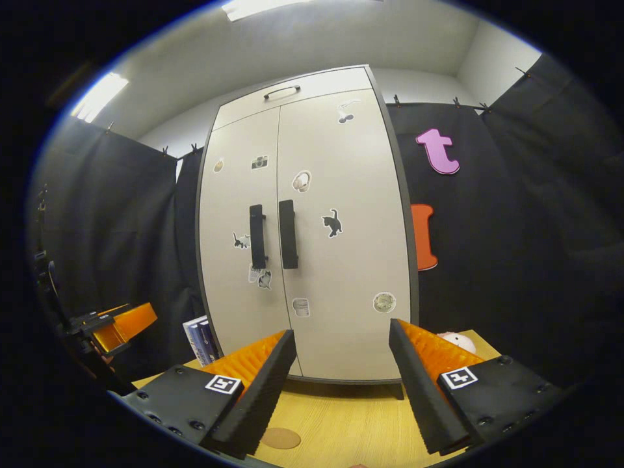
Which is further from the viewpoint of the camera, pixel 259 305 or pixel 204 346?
pixel 204 346

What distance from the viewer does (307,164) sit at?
16.27 inches

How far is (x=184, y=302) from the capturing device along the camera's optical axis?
946 mm

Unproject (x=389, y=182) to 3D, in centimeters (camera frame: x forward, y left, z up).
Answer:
(36.4, -14.4, 11.1)

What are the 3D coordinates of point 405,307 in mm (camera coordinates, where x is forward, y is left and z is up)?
(338, -171, -155)

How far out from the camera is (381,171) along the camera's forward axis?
0.37 meters

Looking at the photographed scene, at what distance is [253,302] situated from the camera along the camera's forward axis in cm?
43.9

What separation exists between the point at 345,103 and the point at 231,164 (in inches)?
13.15

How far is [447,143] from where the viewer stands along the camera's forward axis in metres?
0.77

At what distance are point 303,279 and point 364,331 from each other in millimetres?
169

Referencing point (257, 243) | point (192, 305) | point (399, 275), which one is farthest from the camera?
point (192, 305)

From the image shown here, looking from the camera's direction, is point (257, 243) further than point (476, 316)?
No

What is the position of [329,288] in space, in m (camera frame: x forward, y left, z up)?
(0.382, -0.031, -0.118)

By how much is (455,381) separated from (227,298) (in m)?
0.51

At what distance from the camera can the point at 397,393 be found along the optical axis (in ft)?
1.25

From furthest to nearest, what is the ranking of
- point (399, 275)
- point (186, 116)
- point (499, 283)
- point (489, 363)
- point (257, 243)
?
point (186, 116) → point (499, 283) → point (257, 243) → point (399, 275) → point (489, 363)

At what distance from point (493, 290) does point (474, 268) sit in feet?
0.55

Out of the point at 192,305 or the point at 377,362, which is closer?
the point at 377,362

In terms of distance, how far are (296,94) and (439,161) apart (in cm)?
70.4

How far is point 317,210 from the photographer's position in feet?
1.30

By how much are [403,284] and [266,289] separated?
28.2cm

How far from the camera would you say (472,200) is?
71.2 cm

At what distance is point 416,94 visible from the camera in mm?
943
